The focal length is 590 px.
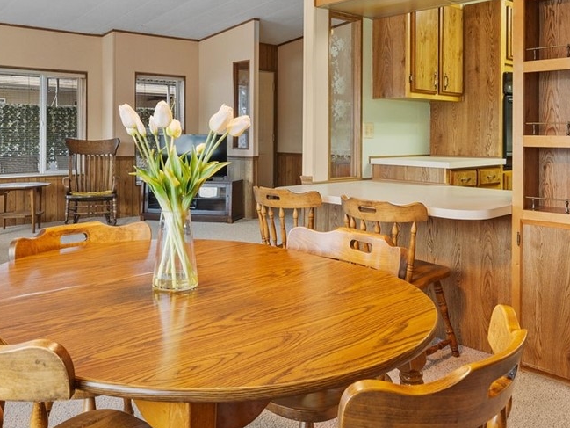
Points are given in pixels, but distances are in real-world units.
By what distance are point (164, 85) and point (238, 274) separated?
666cm

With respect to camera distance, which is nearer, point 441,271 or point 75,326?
point 75,326

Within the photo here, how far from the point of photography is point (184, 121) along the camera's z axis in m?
8.08

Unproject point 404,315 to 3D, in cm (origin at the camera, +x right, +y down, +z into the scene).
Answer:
(27, 22, 142)

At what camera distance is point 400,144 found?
4587mm

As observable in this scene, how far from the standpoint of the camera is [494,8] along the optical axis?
4435mm

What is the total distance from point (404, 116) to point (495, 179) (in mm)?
834

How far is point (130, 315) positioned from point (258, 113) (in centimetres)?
642

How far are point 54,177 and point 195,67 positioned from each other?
2.41m

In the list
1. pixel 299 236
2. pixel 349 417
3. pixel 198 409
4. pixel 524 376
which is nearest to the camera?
pixel 349 417

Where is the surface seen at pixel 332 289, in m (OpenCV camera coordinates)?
(0.12, 0.19, 1.65)

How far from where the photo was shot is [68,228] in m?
2.29

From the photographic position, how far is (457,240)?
10.5 ft

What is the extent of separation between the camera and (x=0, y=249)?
18.4 ft

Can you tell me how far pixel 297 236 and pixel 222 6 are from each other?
5124mm

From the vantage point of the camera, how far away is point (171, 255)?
1608mm

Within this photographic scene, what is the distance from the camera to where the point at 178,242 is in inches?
63.2

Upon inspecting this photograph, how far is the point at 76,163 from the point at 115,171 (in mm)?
496

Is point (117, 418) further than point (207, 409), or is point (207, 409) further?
point (117, 418)

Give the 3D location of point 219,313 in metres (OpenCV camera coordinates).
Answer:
(-0.16, 0.22, 1.44)

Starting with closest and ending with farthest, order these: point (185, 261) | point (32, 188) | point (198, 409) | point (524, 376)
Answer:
1. point (198, 409)
2. point (185, 261)
3. point (524, 376)
4. point (32, 188)

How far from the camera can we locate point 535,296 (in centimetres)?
283

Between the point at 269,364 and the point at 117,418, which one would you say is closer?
the point at 269,364
